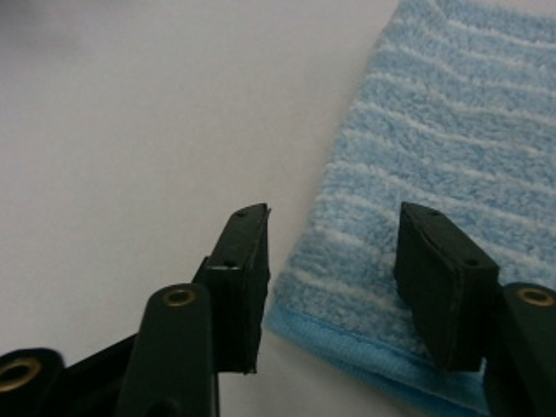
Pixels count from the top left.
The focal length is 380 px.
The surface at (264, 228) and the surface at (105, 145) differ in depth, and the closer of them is the surface at (264, 228).
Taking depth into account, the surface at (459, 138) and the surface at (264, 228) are 8.7 cm apart.
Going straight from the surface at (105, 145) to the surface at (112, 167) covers 1.5 cm.
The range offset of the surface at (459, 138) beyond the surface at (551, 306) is 7.4 cm.
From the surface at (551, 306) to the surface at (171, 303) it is 6.5 cm.
